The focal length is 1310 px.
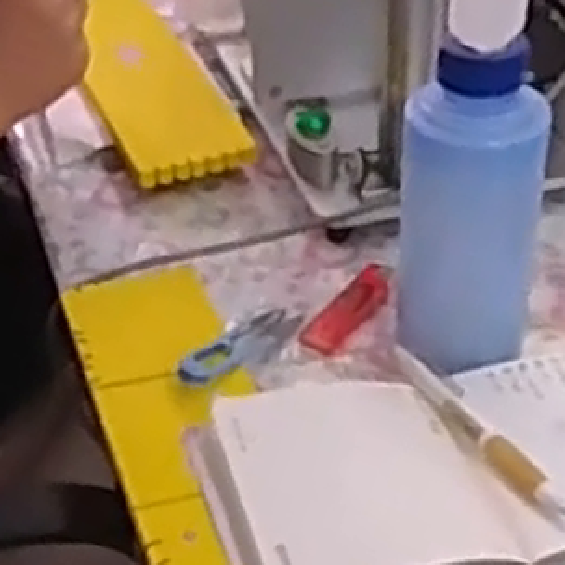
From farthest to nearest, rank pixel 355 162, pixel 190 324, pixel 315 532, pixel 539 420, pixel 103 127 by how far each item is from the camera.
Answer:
pixel 103 127
pixel 355 162
pixel 190 324
pixel 539 420
pixel 315 532

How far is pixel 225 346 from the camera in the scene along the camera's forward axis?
69.9 centimetres

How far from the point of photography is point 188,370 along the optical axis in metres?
0.668

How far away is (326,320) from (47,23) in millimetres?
219

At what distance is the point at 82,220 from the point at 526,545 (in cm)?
37.7

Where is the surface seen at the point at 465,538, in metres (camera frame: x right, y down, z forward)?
(0.080, 0.112, 0.573)

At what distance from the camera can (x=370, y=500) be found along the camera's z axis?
58.6 cm

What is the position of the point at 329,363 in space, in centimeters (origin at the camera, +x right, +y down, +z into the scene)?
(2.5, 4.3, 70.3)

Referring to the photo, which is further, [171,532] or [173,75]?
[173,75]

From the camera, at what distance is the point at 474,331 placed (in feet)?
2.195

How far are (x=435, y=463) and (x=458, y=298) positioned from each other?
3.66 inches

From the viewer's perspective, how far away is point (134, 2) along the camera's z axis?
1.055 metres

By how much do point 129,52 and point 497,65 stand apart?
433 mm

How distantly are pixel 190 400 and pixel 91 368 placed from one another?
59 mm

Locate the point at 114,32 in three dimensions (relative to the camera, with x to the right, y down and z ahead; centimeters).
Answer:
(-12.8, -18.9, 100.6)

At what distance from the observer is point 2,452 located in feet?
2.659

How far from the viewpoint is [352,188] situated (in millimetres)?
806

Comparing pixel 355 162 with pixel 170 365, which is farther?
pixel 355 162

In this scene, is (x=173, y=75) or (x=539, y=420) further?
(x=173, y=75)

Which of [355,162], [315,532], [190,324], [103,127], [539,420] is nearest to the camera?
[315,532]

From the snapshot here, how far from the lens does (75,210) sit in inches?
32.87

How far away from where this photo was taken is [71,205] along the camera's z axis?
0.838 metres

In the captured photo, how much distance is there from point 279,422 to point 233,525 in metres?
0.062
